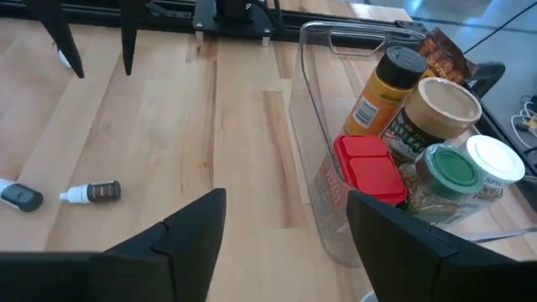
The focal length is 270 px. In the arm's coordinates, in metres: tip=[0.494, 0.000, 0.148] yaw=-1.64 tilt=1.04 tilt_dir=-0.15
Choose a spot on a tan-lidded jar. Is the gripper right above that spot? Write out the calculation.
Tan-lidded jar: pixel (440, 111)
Where the gripper would land: (253, 289)
Gap right in the image ≈ 0.143 m
Gap up in the image ≈ 0.117 m
Image right, in the arm's axes = (cos(yaw), sin(yaw)) = (cos(-1.64), sin(-1.64)) = (-0.069, -0.998)
Image up, in the arm's axes = (-sin(yaw), cos(yaw)) = (0.998, -0.069)
Move = gap right × image right + gap up × image up = 0.143 × (-0.069, -0.998) + 0.117 × (0.998, -0.069) = (0.107, -0.151) m
Target = tip + move = (0.494, 0.000) + (0.107, -0.151) = (0.601, -0.151) m
Length of the move = √(0.107² + (-0.151)²) = 0.185 m
Lined up (within 0.02 m)? 0.185 ≥ 0.02, so no
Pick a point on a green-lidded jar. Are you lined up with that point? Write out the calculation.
Green-lidded jar: pixel (442, 177)
Where the gripper would land: (253, 289)
Gap right in the image ≈ 0.121 m
Gap up in the image ≈ 0.052 m
Image right, in the arm's axes = (cos(yaw), sin(yaw)) = (cos(-1.64), sin(-1.64)) = (-0.069, -0.998)
Image up, in the arm's axes = (-sin(yaw), cos(yaw)) = (0.998, -0.069)
Move = gap right × image right + gap up × image up = 0.121 × (-0.069, -0.998) + 0.052 × (0.998, -0.069) = (0.044, -0.124) m
Target = tip + move = (0.494, 0.000) + (0.044, -0.124) = (0.538, -0.124) m
Length of the move = √(0.044² + (-0.124)²) = 0.132 m
Lined up (within 0.02 m)? 0.132 ≥ 0.02, so no
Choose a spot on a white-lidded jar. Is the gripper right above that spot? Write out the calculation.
White-lidded jar: pixel (498, 160)
Where the gripper would land: (253, 289)
Gap right in the image ≈ 0.176 m
Gap up in the image ≈ 0.073 m
Image right, in the arm's axes = (cos(yaw), sin(yaw)) = (cos(-1.64), sin(-1.64)) = (-0.069, -0.998)
Image up, in the arm's axes = (-sin(yaw), cos(yaw)) = (0.998, -0.069)
Move = gap right × image right + gap up × image up = 0.176 × (-0.069, -0.998) + 0.073 × (0.998, -0.069) = (0.061, -0.181) m
Target = tip + move = (0.494, 0.000) + (0.061, -0.181) = (0.555, -0.181) m
Length of the move = √(0.061² + (-0.181)²) = 0.191 m
Lined up (within 0.02 m)? 0.191 ≥ 0.02, so no
